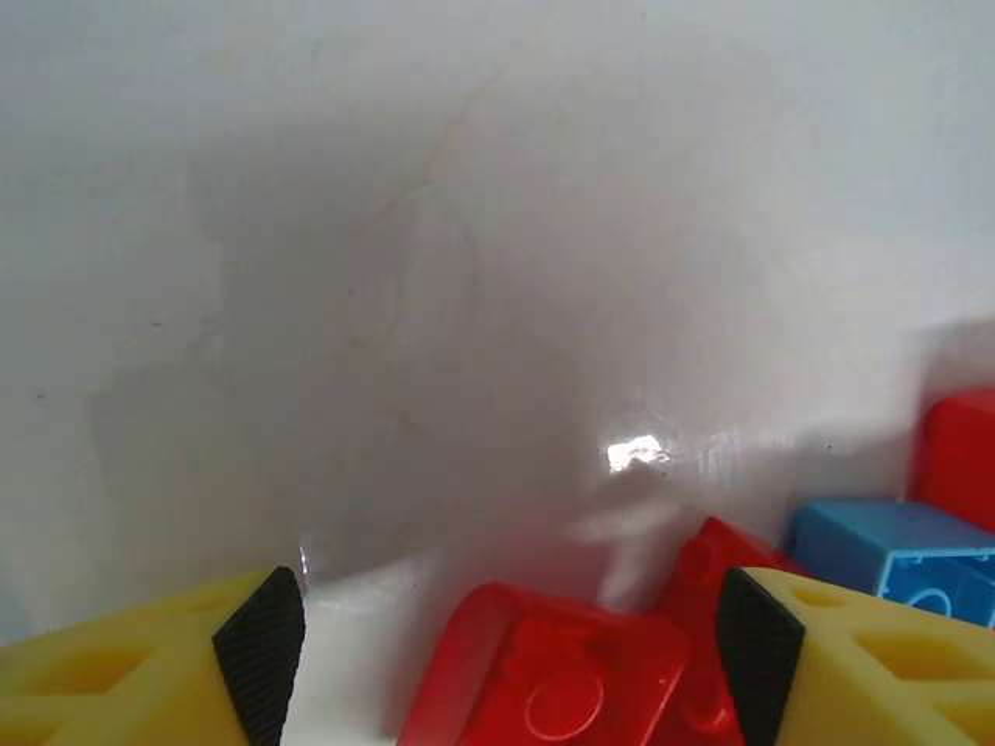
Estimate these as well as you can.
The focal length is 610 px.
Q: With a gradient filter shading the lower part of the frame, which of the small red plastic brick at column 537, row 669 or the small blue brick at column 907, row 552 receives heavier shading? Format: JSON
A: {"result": "the small red plastic brick"}
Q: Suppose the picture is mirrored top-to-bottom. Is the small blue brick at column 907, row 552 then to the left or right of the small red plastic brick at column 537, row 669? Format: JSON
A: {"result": "right"}
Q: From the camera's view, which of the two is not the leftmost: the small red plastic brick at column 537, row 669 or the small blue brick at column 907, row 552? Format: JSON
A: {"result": "the small blue brick"}
